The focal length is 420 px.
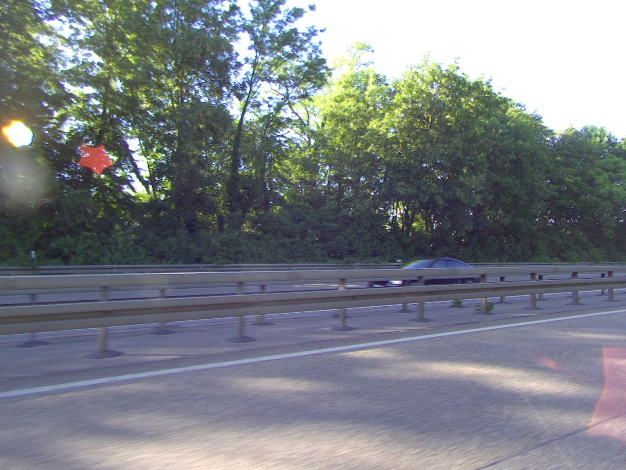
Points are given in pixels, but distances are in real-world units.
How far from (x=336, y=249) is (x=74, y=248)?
15.0 metres

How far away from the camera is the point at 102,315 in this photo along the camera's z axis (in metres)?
5.22

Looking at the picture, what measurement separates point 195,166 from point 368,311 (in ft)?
50.7

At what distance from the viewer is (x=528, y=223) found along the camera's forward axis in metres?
36.6

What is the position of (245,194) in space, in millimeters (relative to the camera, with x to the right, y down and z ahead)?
(-4556, -2622, 27960)

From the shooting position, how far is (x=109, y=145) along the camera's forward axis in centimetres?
2547

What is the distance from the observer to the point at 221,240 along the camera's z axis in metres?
23.6

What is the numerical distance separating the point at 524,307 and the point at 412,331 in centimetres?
471

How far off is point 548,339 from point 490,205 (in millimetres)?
27528

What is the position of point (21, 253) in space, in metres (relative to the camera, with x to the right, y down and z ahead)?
(-13.17, 0.80, 18.47)

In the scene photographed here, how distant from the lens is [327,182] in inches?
1436

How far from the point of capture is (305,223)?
2734cm

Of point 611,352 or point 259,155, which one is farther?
point 259,155

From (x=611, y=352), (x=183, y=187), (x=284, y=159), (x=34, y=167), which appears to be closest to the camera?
(x=611, y=352)

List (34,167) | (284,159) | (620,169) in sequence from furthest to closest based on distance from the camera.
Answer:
(620,169) → (284,159) → (34,167)

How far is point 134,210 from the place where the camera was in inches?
951

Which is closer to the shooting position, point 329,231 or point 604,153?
point 329,231

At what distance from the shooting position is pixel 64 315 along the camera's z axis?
501 cm

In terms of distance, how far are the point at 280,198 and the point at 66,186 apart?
13.7 m

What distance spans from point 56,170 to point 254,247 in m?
11.5

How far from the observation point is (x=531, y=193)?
3553cm

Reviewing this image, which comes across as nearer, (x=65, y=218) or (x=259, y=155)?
(x=65, y=218)

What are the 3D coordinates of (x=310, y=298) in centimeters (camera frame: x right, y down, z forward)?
(-5, 101, 692)
